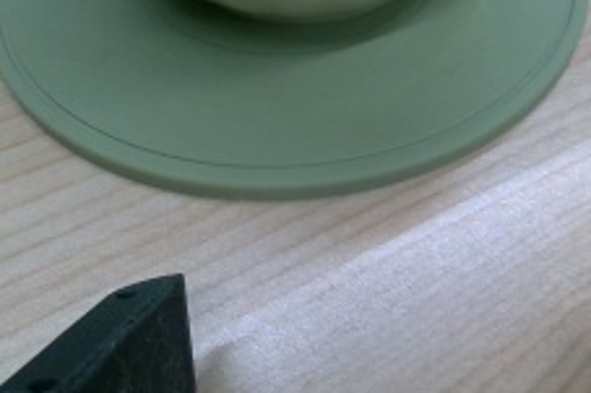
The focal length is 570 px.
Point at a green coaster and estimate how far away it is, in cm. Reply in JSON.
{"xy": [227, 105], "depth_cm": 12.8}
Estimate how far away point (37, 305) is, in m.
0.109
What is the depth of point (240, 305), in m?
0.109
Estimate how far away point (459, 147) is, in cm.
12.3
